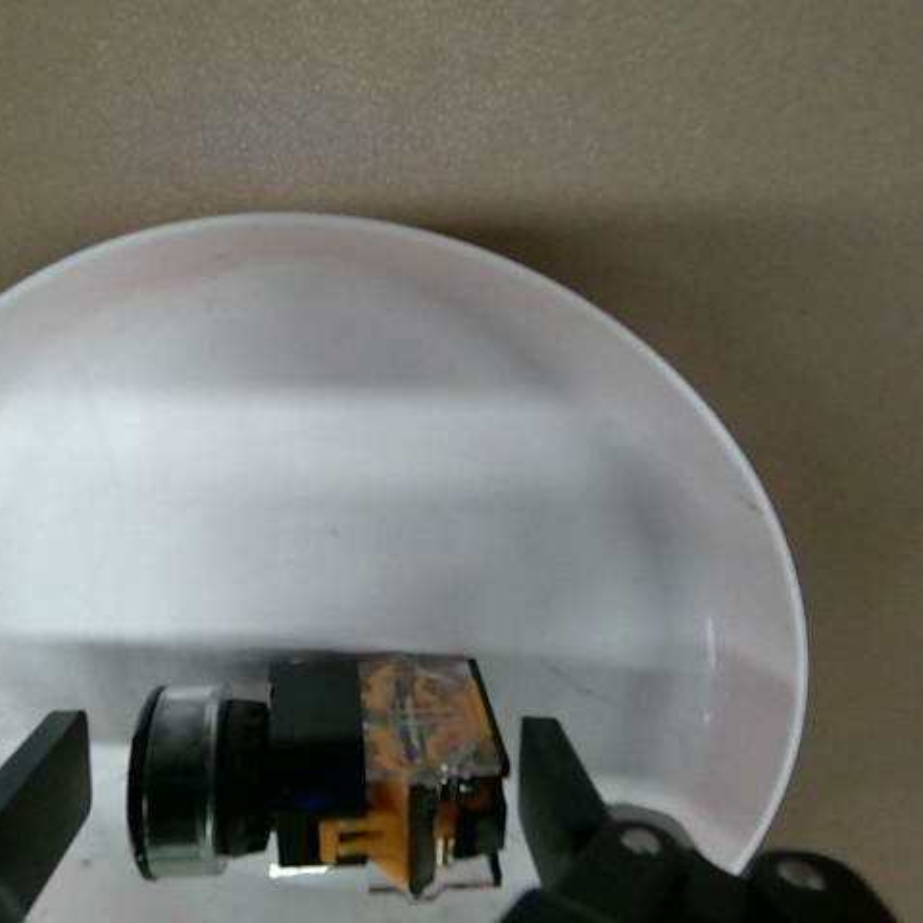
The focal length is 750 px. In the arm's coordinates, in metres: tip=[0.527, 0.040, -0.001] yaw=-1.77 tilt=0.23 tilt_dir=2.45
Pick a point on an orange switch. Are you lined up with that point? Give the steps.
Orange switch: at (356, 781)
Going straight down, the gripper lands at: (311, 735)
Gap right in the image ≈ 0.013 m
Gap up in the image ≈ 0.016 m, after correcting for the viewing angle (in raw pixels, the point is below the landing spot)
Image right, in the arm's axes = (cos(yaw), sin(yaw)) = (cos(-1.77), sin(-1.77)) = (-0.198, -0.980)
Image up, in the arm's axes = (-sin(yaw), cos(yaw)) = (0.980, -0.198)
Move = gap right × image right + gap up × image up = 0.013 × (-0.198, -0.980) + 0.016 × (0.980, -0.198) = (0.013, -0.016) m
Goal = tip + move = (0.527, 0.040) + (0.013, -0.016) = (0.540, 0.024) m
Length of the move = √(0.013² + (-0.016)²) = 0.021 m
Lined up (within 0.02 m)? 0.021 ≥ 0.02, so no
